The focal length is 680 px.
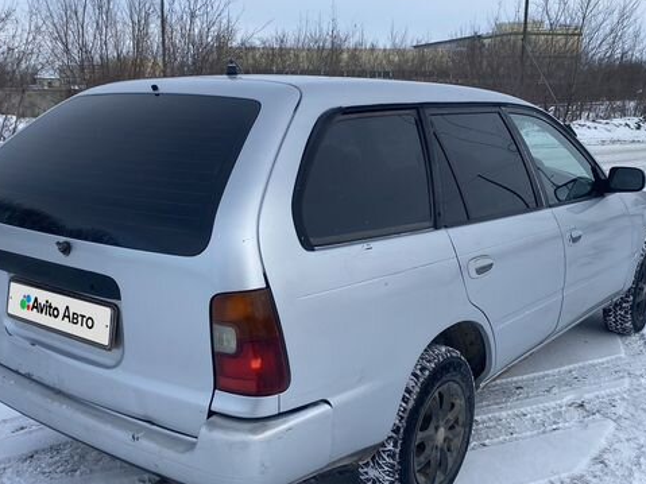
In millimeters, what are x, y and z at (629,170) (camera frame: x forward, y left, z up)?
(4199, -1872, 436)

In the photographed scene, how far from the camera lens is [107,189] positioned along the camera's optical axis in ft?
8.04

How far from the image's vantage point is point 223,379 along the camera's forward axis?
6.93 feet

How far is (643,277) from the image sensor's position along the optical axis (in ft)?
16.6

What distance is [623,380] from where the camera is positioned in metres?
4.24

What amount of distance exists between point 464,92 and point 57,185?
201 cm

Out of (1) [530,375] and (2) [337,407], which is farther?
(1) [530,375]

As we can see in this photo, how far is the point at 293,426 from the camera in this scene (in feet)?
7.03

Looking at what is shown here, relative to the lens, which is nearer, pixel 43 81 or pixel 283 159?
pixel 283 159

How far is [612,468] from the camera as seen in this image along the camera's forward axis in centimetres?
321

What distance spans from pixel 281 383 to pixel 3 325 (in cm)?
127

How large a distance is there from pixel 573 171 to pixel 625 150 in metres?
17.6

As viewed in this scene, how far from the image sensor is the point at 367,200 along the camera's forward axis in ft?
8.40

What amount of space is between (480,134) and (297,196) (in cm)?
146

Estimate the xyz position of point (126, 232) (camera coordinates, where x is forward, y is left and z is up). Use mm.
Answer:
(2262, 654, 31)

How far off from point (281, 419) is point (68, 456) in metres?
1.57

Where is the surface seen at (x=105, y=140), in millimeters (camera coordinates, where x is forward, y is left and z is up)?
(2687, 853, 397)

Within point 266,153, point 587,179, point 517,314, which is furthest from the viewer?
point 587,179

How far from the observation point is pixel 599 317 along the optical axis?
17.6ft

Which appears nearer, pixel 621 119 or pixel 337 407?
pixel 337 407

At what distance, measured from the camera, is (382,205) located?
8.59 ft

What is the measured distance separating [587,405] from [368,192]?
2188mm

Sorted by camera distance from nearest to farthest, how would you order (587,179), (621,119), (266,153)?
(266,153), (587,179), (621,119)
